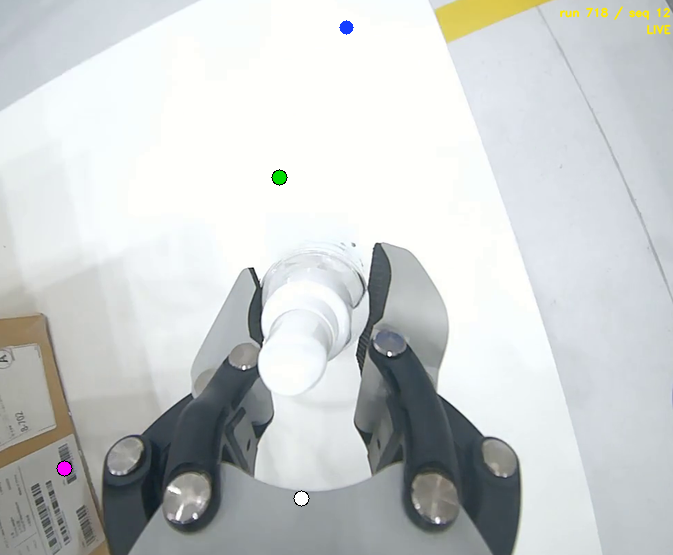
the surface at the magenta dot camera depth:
11 inches.
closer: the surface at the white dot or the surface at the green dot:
The surface at the white dot.
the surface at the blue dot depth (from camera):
10 inches.
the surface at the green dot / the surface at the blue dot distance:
5 inches.
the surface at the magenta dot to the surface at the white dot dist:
13 inches.
